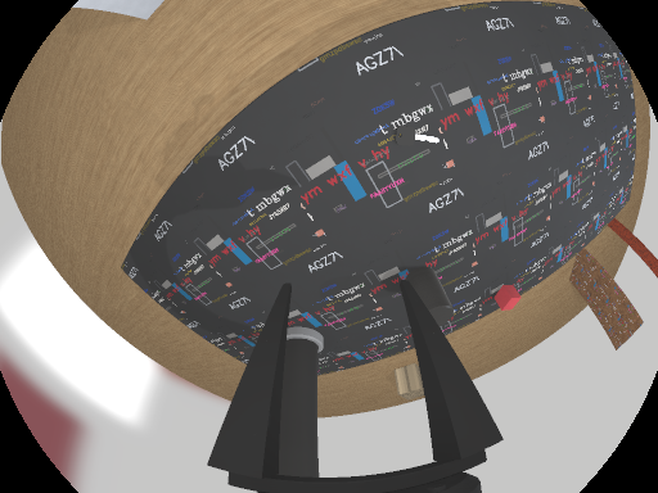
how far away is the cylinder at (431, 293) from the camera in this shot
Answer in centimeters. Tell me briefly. The camera is separated from the cylinder at (431, 293) by 26.1 cm.
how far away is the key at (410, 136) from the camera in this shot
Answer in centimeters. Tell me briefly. The camera is separated from the key at (410, 136) by 19.9 cm.
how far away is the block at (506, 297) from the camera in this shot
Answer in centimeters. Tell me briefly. The camera is separated from the block at (506, 297) by 32.0 cm.
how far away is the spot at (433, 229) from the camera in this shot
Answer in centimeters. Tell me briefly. The camera is separated from the spot at (433, 229) by 26.7 cm.
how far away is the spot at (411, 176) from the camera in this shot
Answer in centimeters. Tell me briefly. The camera is separated from the spot at (411, 176) by 22.7 cm.
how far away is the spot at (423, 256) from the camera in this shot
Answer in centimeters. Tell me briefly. The camera is separated from the spot at (423, 256) by 29.3 cm.
